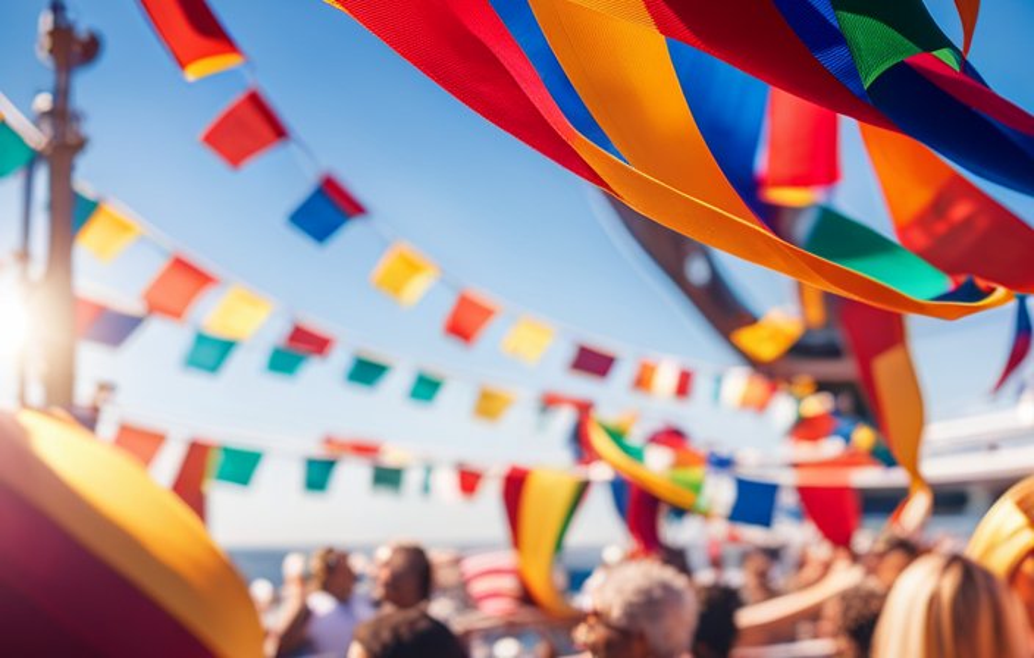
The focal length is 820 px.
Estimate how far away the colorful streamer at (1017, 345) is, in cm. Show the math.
Edge pixels: (1021, 294), (996, 392)
Real span ≈ 37.1 cm
Span in the image = √((1021 - 996)² + (392 - 294)²) = 101 px
Distance = focal length · real span / span in the image = 820 · 37.1 / 101 = 301.2 cm
